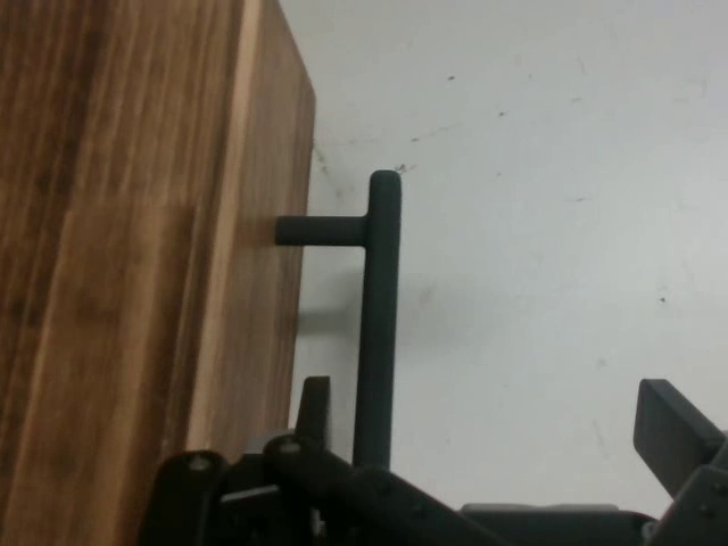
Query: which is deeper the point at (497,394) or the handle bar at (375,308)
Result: Probably the point at (497,394).
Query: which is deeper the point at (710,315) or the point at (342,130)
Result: Probably the point at (342,130).
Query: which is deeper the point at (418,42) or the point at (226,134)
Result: Probably the point at (418,42).
